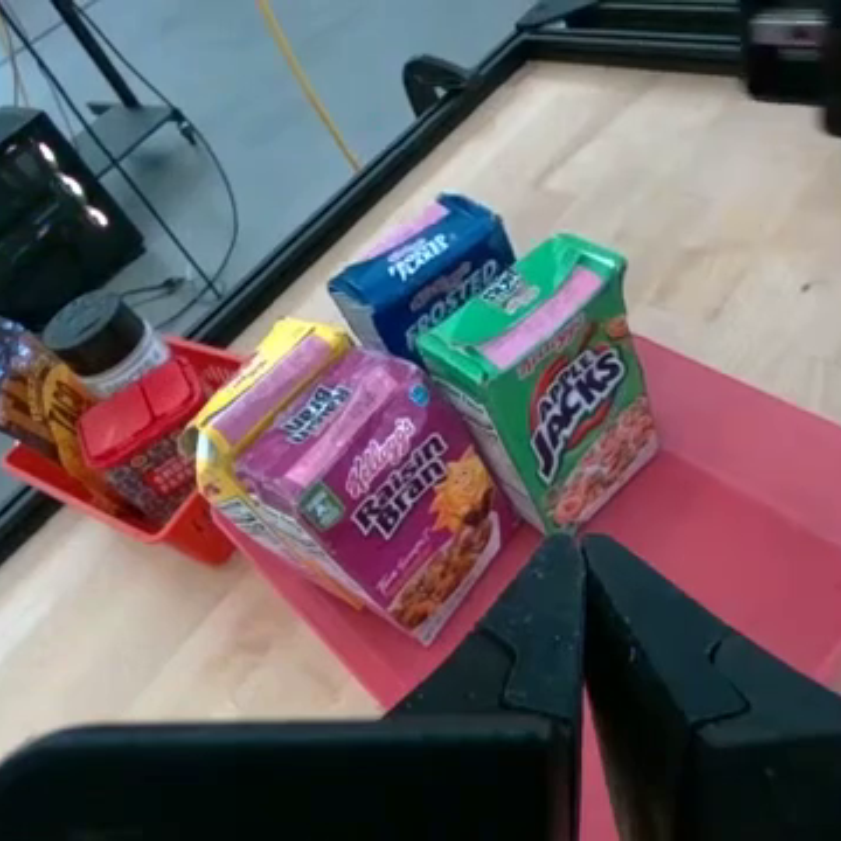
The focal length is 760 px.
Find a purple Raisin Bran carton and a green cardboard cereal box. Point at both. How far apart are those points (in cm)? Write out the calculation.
Purple Raisin Bran carton: at (365, 470), depth ≈ 27.4 cm
Green cardboard cereal box: at (531, 358), depth ≈ 27.9 cm
Gap in the image plane ≈ 7.3 cm
Depth gap = 27.9 − 27.4 = 0.5 cm
Distance = √(gap in the image plane² + depth gap²) = √(7.3² + 0.5²) = 7.3 cm
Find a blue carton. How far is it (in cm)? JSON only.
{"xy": [438, 258], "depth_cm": 33.5}
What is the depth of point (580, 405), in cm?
31.2
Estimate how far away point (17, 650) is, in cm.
41.7
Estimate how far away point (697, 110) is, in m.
0.551
